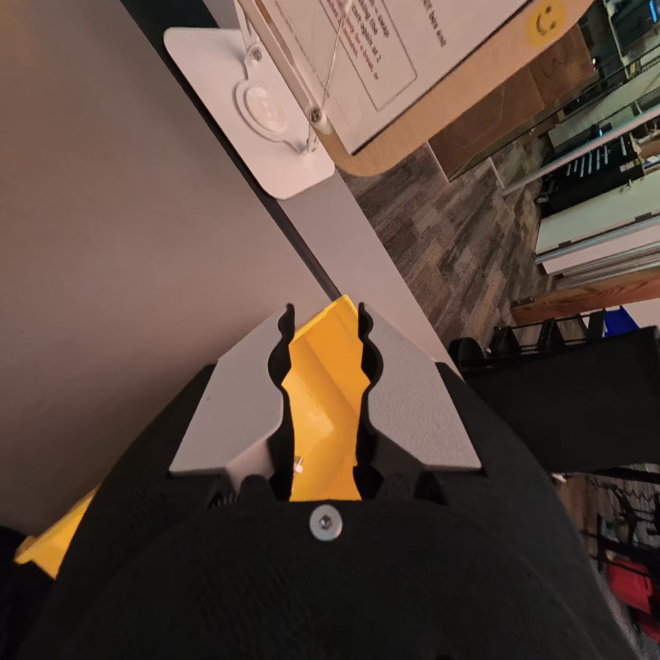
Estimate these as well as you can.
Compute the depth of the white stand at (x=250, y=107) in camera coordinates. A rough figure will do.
38 cm
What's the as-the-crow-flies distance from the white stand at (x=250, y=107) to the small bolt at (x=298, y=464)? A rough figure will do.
47 cm
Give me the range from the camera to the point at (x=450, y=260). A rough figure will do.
214 cm
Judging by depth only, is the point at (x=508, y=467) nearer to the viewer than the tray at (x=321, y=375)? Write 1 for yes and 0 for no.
1
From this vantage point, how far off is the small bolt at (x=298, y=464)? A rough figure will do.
32 cm
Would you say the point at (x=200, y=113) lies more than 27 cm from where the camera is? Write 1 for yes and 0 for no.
1
